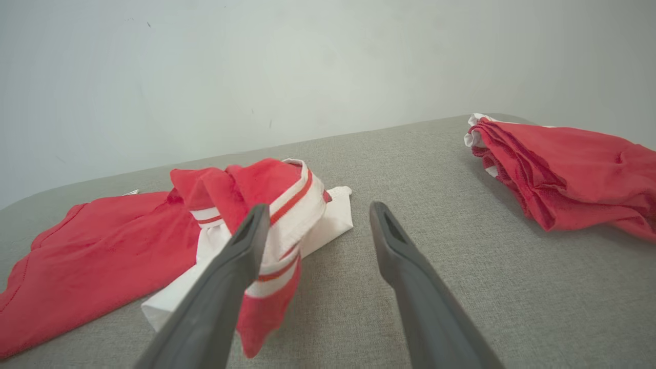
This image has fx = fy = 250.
Ranking pixel 94,105 and pixel 73,224 by distance from the camera, which comes out farther? Answer: pixel 94,105
Estimate how far pixel 73,224 lies from pixel 135,131 in the physical scene. Answer in inches. Roughly is fine. Answer: 16
So which is further, pixel 403,145 or pixel 315,69? Answer: pixel 315,69
Pixel 315,69 from pixel 94,105, distance in inches? Roughly is fine. Answer: 21
Give me the depth of pixel 135,131. Answer in inches. Roughly is fine. Answer: 24
How far apart, point to point, are pixel 522,89 and pixel 403,145 in inches? Roughly is fine. Answer: 18
Can you tell how far pixel 319,113 is from the camera in inches? Roughly is fine. Answer: 23
What's the distance from my viewpoint to pixel 522,89 in inches? Roughly is fine. Answer: 22
